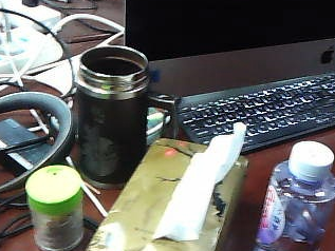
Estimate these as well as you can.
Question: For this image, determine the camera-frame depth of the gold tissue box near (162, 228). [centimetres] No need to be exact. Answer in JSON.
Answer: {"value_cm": 41}

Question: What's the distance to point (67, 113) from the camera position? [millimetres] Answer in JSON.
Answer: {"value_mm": 612}

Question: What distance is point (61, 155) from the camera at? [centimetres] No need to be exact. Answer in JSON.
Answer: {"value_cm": 57}

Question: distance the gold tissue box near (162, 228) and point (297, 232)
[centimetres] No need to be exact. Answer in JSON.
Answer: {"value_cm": 11}

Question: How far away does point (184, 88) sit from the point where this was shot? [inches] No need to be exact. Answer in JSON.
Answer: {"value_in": 25}

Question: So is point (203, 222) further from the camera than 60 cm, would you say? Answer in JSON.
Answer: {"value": false}

